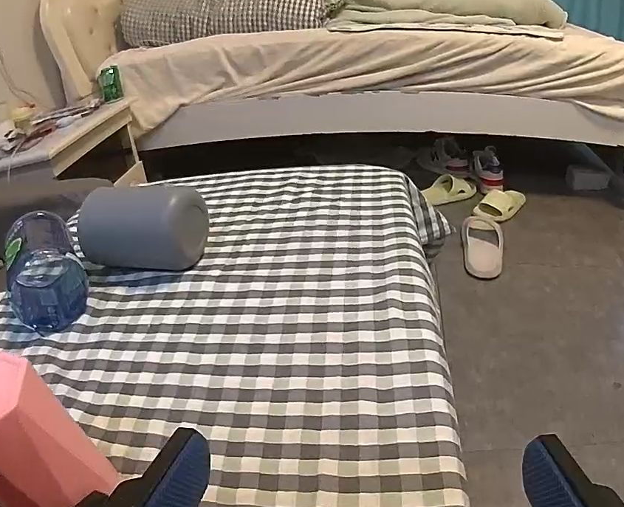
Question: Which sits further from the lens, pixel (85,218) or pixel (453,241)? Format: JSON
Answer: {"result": "pixel (453,241)"}

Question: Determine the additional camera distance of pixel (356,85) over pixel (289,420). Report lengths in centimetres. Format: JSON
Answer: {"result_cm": 111.3}

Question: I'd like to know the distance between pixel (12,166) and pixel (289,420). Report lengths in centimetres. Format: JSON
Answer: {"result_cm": 115.0}

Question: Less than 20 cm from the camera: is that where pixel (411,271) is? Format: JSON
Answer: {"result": false}

